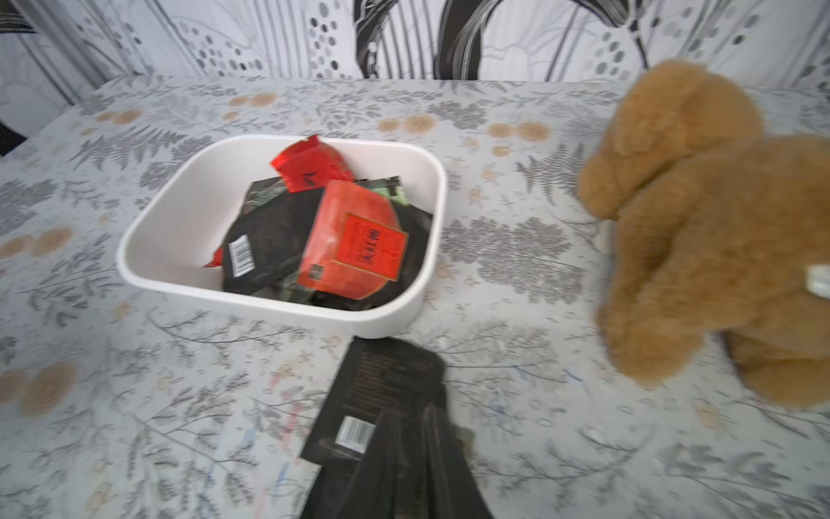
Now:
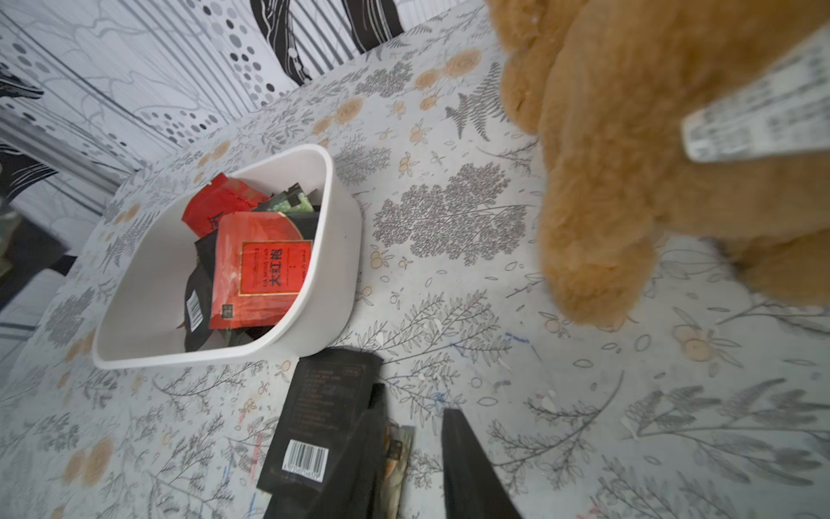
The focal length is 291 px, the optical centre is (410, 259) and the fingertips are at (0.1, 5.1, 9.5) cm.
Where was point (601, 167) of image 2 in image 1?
[739, 274]
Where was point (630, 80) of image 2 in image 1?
[785, 230]
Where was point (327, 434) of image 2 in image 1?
[397, 418]
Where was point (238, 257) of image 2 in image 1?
[340, 224]
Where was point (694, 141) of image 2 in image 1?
[817, 282]
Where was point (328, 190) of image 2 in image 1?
[443, 196]
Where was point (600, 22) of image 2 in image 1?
[758, 182]
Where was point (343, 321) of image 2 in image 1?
[411, 316]
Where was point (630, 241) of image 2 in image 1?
[720, 329]
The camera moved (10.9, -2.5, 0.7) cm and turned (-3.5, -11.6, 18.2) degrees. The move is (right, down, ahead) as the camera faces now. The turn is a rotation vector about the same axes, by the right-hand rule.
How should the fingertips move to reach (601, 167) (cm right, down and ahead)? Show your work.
Match in image 1: (739, 274)
Lens distortion: small
Without the rotation = (739, 274) rotated by (3.5, 11.6, -18.2) degrees = (900, 108)
Shift in x = 900 − 601 = 299 px
Pixels from centre = 900 − 410 = 490 px
Depth = (focal length × move right − pixels from centre × move ahead) / shift = (291 × 10.9 − 490 × 0.7) / 299 = (3171.9 − 343) / 299 = 2828.9 / 299 = 9.5 cm
Right of the camera ≈ 6.2 cm
Down from the camera ≈ -2.8 cm
Offset = (right, down, depth) − fingertips = (6.2, -2.8, 9.5) − (0.1, 5.1, 9.5) = (6.1, -7.9, 0.0) cm
Would the fingertips close on that exact spot? no
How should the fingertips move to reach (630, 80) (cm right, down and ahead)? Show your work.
Match in image 1: (785, 230)
Lens distortion: small
Without the rotation = (785, 230) rotated by (3.5, 11.6, -18.2) degrees = (967, 22)
Shift in x = 967 − 630 = 337 px
Pixels from centre = 967 − 410 = 557 px
Depth = (focal length × move right − pixels from centre × move ahead) / shift = (291 × 10.9 − 557 × 0.7) / 337 = (3171.9 − 389.9) / 337 = 2782 / 337 = 8.3 cm
Right of the camera ≈ 6.2 cm
Down from the camera ≈ -4.7 cm
Offset = (right, down, depth) − fingertips = (6.2, -4.7, 8.3) − (0.1, 5.1, 9.5) = (6.1, -9.8, -1.2) cm
Would the fingertips close on that exact spot? no
